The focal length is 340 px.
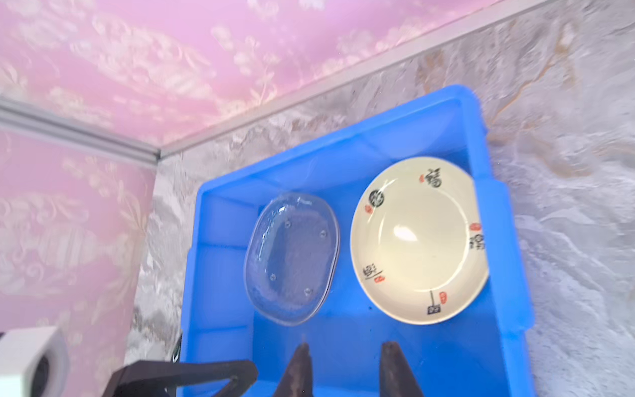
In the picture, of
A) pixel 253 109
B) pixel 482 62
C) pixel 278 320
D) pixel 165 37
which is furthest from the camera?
pixel 253 109

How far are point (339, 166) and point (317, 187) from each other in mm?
66

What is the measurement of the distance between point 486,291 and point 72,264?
754 mm

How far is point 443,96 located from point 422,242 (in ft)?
0.472

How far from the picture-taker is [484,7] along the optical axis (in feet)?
1.143

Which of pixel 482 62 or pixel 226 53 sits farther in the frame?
pixel 226 53

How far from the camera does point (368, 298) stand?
37.3cm

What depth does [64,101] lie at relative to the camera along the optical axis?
636mm

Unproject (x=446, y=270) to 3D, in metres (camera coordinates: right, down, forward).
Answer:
(0.123, 0.063, 0.319)

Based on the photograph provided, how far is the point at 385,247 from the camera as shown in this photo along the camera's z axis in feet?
1.202

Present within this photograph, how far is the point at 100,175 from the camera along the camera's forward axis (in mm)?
769

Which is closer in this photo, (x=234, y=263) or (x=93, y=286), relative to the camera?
(x=234, y=263)

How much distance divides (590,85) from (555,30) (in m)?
0.065

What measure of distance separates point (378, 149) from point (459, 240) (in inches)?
4.47

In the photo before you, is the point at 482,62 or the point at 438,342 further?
the point at 482,62

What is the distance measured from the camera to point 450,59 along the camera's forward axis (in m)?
0.364

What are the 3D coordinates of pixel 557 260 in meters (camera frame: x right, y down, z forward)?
(0.200, 0.048, 0.271)

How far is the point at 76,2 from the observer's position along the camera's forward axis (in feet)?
1.317

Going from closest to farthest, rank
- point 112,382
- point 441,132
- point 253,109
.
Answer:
1. point 112,382
2. point 441,132
3. point 253,109

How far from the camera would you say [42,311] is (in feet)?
2.225

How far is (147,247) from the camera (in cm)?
73.4

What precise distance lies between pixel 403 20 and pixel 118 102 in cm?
52.0

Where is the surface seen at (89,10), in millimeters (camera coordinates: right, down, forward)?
(-270, -212, 412)
